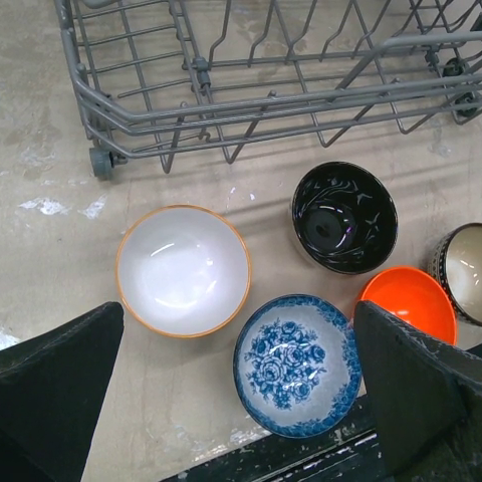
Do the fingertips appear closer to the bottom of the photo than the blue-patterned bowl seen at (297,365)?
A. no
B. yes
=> A
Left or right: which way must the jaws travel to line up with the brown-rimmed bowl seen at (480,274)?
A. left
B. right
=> B
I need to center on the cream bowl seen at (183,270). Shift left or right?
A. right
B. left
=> B
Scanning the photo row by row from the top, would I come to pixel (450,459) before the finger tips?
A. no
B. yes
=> A
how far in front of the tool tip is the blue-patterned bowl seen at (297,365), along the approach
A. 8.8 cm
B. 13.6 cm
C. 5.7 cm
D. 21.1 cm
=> A
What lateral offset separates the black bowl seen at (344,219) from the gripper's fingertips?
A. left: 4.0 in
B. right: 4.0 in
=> B
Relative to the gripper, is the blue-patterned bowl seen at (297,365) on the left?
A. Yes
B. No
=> B
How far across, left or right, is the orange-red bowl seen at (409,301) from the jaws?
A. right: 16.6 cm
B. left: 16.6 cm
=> A
